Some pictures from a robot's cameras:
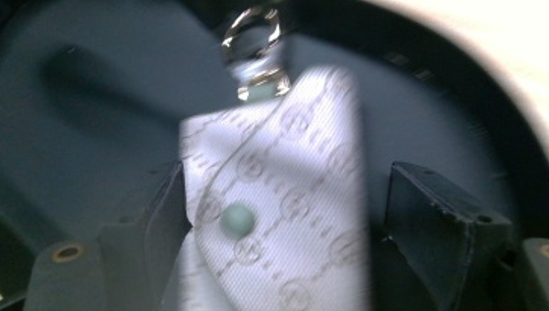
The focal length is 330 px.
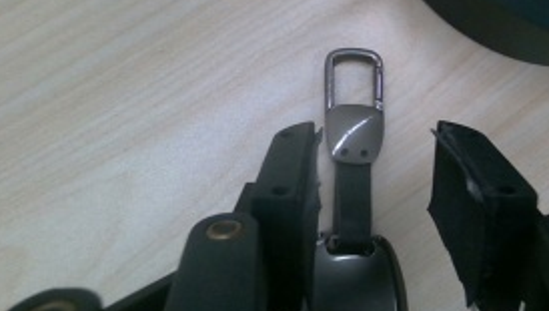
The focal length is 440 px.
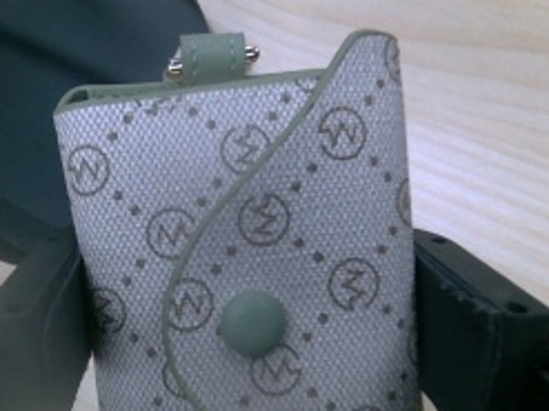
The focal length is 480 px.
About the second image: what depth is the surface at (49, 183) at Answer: about 0.162 m
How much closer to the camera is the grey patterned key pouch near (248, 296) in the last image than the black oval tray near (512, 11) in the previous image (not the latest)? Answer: 0.052 m
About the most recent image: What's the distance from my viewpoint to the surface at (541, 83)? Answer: about 0.208 m
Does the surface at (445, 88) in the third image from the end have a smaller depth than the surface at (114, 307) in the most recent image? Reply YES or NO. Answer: NO
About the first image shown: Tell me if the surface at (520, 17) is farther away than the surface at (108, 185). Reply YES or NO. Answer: NO
